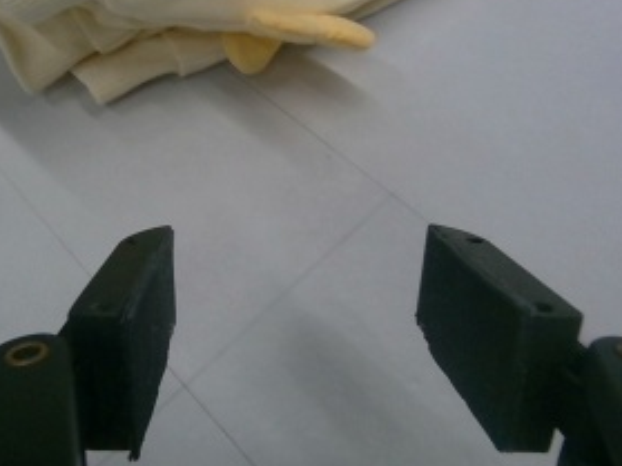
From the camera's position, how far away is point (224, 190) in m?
0.167

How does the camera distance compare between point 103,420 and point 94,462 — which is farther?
point 94,462

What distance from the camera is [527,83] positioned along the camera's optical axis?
7.87 inches

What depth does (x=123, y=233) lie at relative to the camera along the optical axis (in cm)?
15.6

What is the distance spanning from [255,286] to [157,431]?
0.167ft

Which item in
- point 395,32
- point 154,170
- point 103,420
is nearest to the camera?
point 103,420

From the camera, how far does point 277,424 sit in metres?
0.135

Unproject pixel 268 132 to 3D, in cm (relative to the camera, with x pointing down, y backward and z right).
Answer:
(-3.7, -18.0, -1.6)

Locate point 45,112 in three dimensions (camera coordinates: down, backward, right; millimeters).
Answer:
(-47, -176, -103)

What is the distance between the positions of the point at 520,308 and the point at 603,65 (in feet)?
0.577

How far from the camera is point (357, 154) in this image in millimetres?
179

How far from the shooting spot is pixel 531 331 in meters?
0.073

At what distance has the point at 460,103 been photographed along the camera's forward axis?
19.3 cm

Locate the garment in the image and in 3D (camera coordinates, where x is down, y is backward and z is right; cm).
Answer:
[150, 10], at (-7.6, -15.9, -5.5)

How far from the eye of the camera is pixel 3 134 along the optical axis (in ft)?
0.561

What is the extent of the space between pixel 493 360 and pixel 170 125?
5.50 inches

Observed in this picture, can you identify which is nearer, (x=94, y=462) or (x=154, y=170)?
(x=94, y=462)

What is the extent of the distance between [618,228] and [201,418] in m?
0.147
